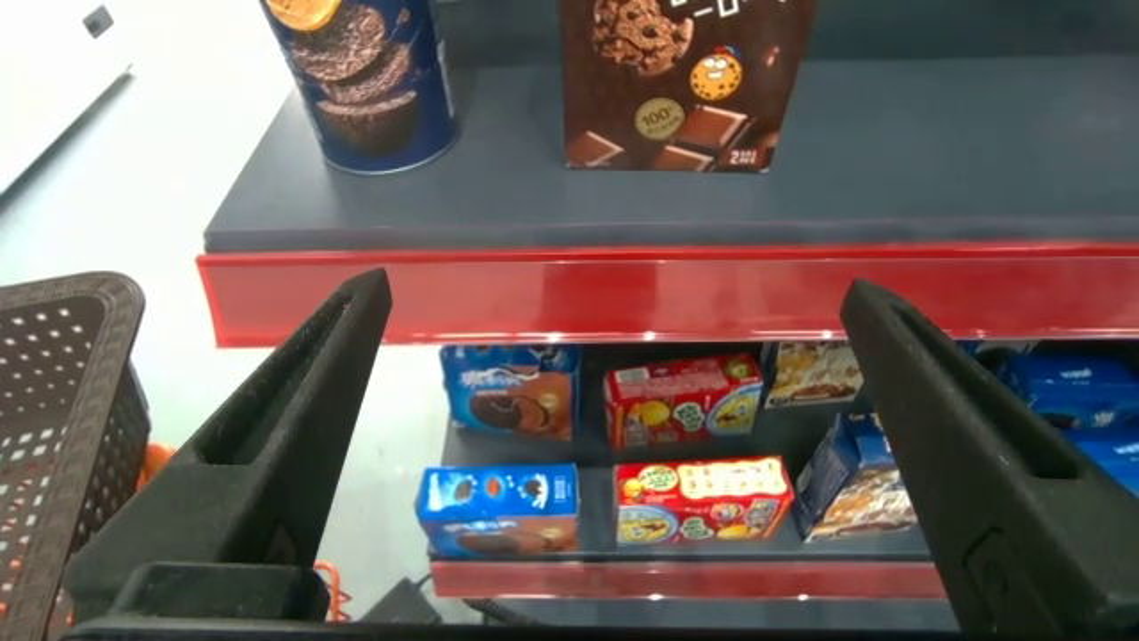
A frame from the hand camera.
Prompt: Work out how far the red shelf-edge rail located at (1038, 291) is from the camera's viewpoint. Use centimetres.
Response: 22.6

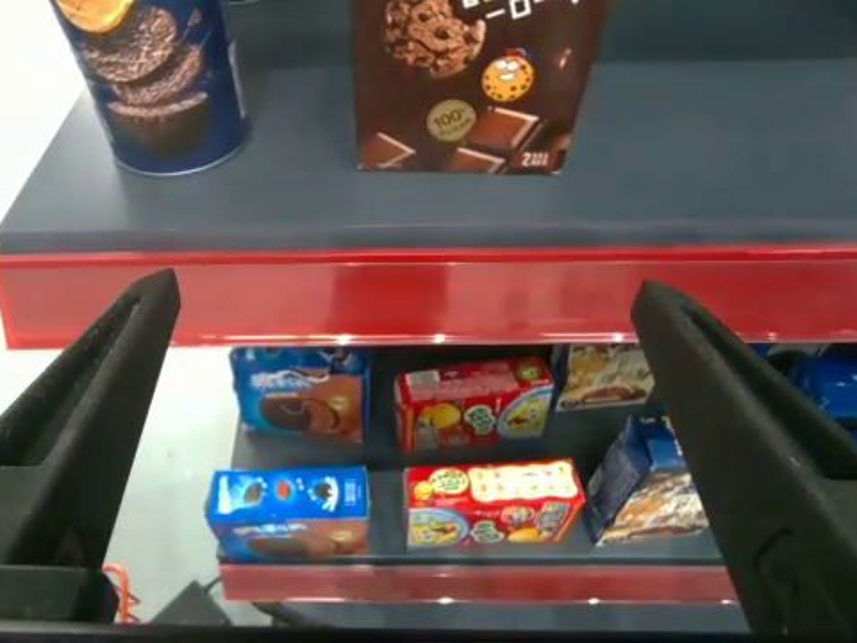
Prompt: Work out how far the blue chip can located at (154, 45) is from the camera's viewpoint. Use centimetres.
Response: 21.0

